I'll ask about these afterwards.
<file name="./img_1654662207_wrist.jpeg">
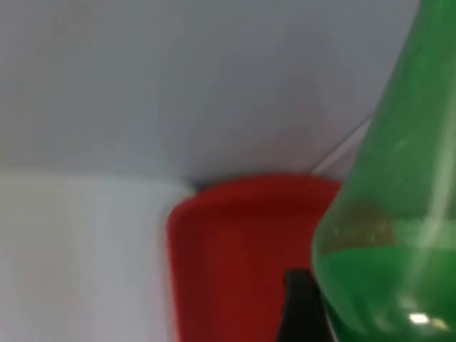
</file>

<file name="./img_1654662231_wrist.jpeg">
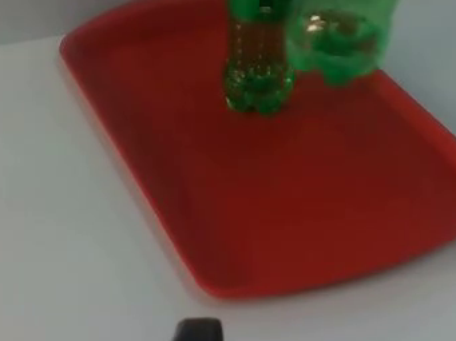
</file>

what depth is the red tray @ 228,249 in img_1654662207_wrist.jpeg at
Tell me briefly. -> Roughly 40.2 cm.
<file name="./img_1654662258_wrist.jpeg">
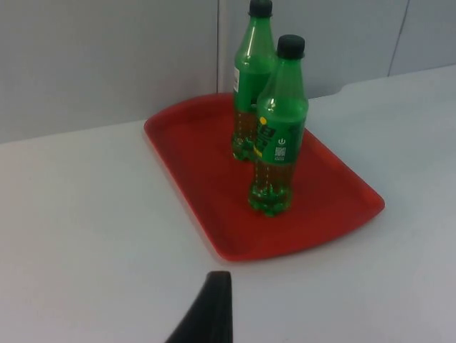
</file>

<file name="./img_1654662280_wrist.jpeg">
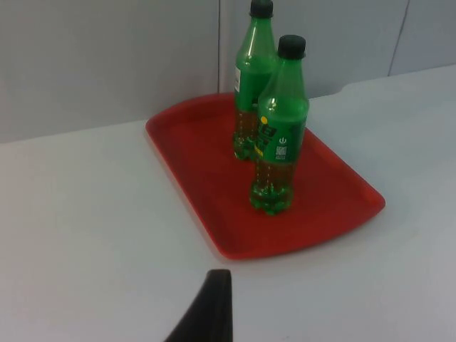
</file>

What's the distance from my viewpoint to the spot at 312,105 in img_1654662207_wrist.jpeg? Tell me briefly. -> Close to 32.5 cm.
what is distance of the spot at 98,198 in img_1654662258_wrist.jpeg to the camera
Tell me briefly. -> Approximately 61.7 cm.
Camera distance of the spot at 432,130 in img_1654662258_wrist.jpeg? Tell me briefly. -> The camera is 79.8 cm from the spot at 432,130 in img_1654662258_wrist.jpeg.
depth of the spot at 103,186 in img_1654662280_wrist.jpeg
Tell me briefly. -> Somewhere near 63.5 cm.
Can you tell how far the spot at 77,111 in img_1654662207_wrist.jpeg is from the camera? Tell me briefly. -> 29.0 cm, roughly.
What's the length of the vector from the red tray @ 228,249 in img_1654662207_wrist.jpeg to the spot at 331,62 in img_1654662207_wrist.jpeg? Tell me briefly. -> It's about 19.7 cm.
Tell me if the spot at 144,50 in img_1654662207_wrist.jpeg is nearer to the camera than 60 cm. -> yes
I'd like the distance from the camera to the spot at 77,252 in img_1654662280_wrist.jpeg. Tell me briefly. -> 53.9 cm from the camera.
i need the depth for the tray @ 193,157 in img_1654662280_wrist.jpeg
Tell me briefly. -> Estimated at 69.5 cm.
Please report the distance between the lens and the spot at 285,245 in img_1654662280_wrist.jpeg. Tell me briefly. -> It's about 55.1 cm away.
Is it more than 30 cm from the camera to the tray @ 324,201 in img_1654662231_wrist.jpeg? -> yes
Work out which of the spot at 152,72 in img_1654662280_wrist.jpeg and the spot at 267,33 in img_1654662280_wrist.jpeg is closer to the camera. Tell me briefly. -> the spot at 267,33 in img_1654662280_wrist.jpeg
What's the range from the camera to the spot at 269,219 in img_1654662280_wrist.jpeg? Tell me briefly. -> About 59.5 cm.
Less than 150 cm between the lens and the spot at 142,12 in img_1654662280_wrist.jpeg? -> yes
